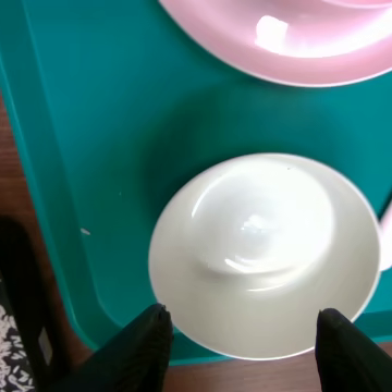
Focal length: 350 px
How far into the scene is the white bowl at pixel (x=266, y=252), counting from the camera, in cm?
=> 21.3
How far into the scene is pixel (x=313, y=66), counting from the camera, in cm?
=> 17.7
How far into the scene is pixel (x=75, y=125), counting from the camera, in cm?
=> 20.8
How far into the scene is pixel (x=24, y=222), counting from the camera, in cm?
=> 23.3
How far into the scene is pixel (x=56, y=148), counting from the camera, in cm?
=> 21.2
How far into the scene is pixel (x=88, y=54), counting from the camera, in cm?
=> 19.5
